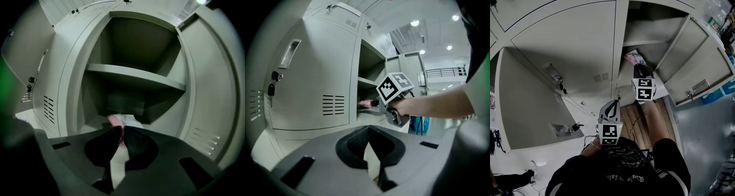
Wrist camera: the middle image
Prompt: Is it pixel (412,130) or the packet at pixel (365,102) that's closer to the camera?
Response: the packet at pixel (365,102)

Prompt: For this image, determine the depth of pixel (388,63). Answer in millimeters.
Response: 392 millimeters

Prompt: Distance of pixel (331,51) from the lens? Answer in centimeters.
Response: 14 centimeters

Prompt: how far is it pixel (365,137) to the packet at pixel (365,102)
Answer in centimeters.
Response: 22 centimeters

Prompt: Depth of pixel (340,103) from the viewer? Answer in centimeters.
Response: 18 centimeters

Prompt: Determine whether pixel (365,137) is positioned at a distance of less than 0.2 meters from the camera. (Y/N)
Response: Y

